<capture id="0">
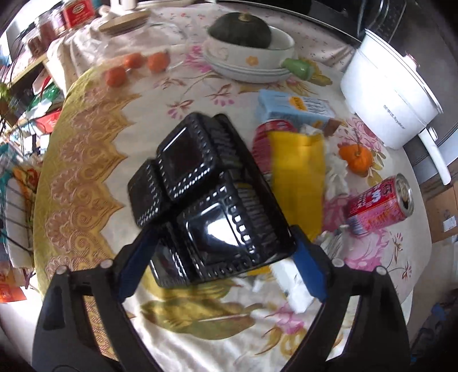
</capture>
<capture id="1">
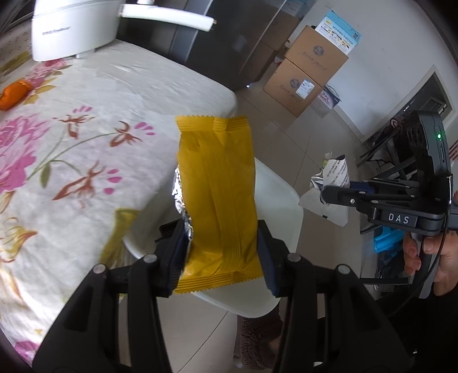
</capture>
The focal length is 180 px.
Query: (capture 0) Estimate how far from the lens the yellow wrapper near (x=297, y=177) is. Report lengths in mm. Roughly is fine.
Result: 115 mm
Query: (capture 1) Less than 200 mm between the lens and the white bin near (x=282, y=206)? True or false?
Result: false
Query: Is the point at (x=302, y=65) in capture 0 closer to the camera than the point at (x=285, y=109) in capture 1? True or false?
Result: true
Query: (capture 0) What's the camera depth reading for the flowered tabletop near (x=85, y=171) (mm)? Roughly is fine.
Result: 177 mm
